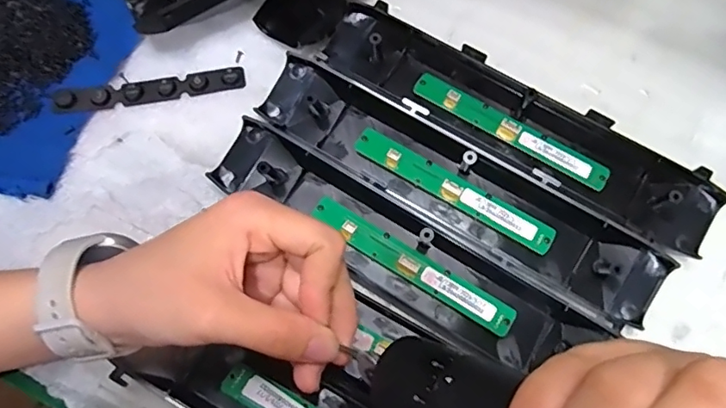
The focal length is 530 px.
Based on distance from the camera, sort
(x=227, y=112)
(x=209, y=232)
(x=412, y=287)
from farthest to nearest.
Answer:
(x=227, y=112) → (x=412, y=287) → (x=209, y=232)

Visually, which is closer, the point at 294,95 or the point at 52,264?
the point at 52,264

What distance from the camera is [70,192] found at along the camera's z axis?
0.349 metres

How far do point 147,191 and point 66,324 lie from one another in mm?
131

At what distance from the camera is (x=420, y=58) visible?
37.3 cm

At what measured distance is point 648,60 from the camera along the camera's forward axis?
15.04 inches

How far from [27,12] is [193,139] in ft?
0.485

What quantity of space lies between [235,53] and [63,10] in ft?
0.394

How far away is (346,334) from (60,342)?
127 millimetres

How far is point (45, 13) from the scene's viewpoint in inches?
14.62

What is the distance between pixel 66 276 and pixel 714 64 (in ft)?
1.415

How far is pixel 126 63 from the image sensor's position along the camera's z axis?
0.378 metres

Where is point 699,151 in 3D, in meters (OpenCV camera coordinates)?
(0.230, -0.035, 0.359)

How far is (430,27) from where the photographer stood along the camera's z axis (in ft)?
1.273

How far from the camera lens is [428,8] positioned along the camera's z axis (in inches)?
15.50

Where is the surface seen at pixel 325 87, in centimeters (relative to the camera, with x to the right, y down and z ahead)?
(-2.5, -7.8, 36.0)

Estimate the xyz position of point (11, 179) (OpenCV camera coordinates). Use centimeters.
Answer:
(-22.2, -1.5, 34.2)

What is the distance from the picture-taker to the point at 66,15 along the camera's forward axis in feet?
1.228

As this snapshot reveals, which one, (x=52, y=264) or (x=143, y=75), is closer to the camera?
(x=52, y=264)

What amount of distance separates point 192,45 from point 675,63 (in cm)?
34.6

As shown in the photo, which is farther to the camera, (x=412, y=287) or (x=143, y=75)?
(x=143, y=75)

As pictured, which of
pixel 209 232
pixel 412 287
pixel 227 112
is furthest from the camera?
pixel 227 112

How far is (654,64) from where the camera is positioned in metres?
0.382
